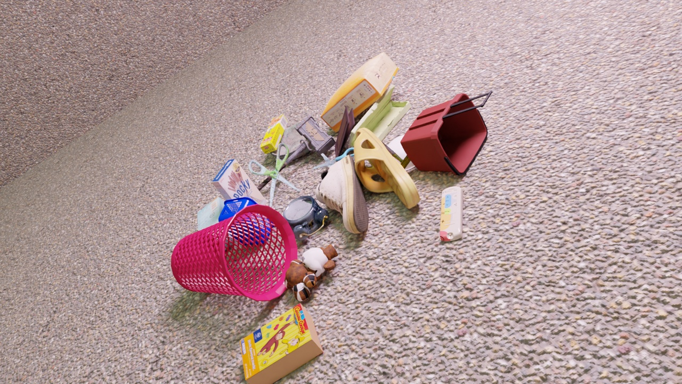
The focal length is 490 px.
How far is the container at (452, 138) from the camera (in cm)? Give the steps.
Edge pixels: (404, 135), (487, 135)
Actual span across the view ≈ 16.5 cm
Span in pixels = 487 - 404 = 83 px
Distance = focal length × actual span / span in pixels = 490 × 16.5 / 83 = 97.4 cm
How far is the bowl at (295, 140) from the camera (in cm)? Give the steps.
Edge pixels: (302, 120), (311, 151)
Actual span across the view ≈ 9.2 cm
Span in pixels = √((311 - 302)² + (151 - 120)²) = 32 px
Distance = focal length × actual span / span in pixels = 490 × 9.2 / 32 = 140.9 cm
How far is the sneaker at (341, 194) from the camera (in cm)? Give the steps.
Edge pixels: (335, 161), (357, 233)
Actual span across the view ≈ 16.0 cm
Span in pixels = √((357 - 335)² + (233 - 161)²) = 75 px
Distance = focal length × actual span / span in pixels = 490 × 16.0 / 75 = 104.5 cm
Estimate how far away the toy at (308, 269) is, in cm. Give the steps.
Edge pixels: (333, 245), (293, 293)
Actual span across the view ≈ 11.9 cm
Span in pixels = √((333 - 293)² + (293 - 245)²) = 62 px
Distance = focal length × actual span / span in pixels = 490 × 11.9 / 62 = 94.0 cm
